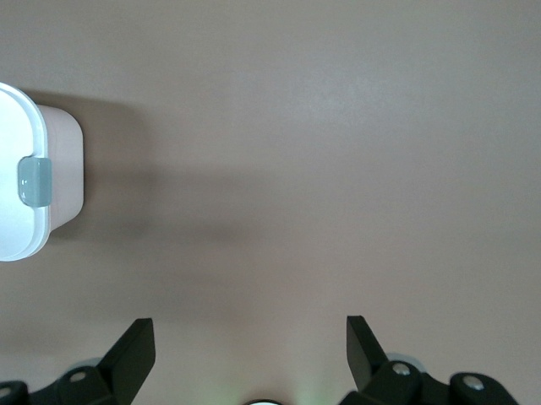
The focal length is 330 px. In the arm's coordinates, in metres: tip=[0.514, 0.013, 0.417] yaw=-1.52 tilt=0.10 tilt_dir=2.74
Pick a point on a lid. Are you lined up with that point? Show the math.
Lid: at (25, 164)
Going straight down, the gripper lands at: (274, 188)
Gap right in the picture ≈ -0.313 m
Gap up in the picture ≈ 0.059 m
Picture right, in the arm's axes = (cos(yaw), sin(yaw)) = (cos(-1.52), sin(-1.52)) = (0.051, -0.999)
Picture up, in the arm's axes = (-sin(yaw), cos(yaw)) = (0.999, 0.051)
Move = gap right × picture right + gap up × picture up = -0.313 × (0.051, -0.999) + 0.059 × (0.999, 0.051) = (0.043, 0.316) m
Target = tip + move = (0.514, 0.013) + (0.043, 0.316) = (0.557, 0.329) m
Distance to move = √(0.043² + 0.316²) = 0.319 m
Lined up (within 0.02 m)? 0.319 ≥ 0.02, so no
